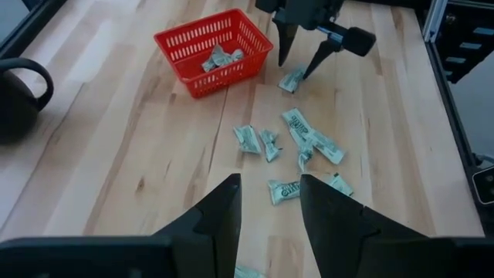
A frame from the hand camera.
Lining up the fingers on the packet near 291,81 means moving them 6 cm to the right and 1 cm up.
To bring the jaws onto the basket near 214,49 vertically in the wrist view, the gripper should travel 6 cm up.
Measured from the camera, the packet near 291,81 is 42 cm away.
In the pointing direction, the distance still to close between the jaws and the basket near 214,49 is 36 cm.
